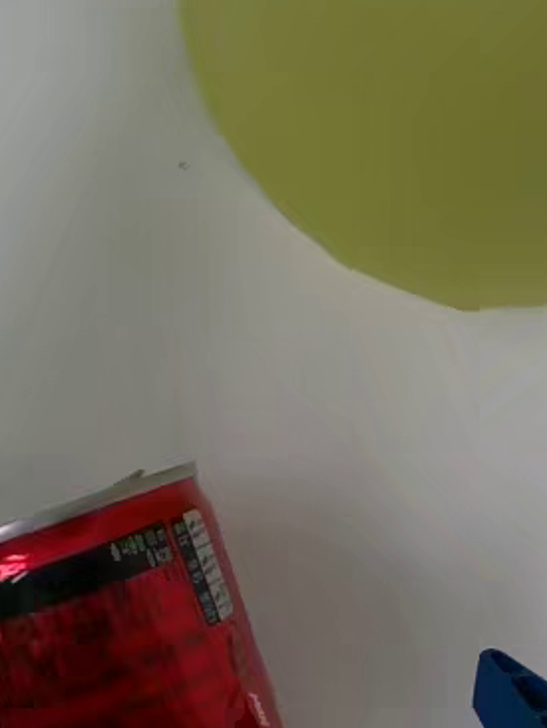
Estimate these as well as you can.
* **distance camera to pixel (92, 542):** 4.5 inches.
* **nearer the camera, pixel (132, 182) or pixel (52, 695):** Pixel (52, 695).
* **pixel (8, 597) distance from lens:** 4.4 inches.
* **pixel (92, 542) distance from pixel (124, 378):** 2.6 inches.
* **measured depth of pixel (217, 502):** 7.0 inches.
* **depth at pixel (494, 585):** 7.7 inches.
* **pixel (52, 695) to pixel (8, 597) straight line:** 0.6 inches.
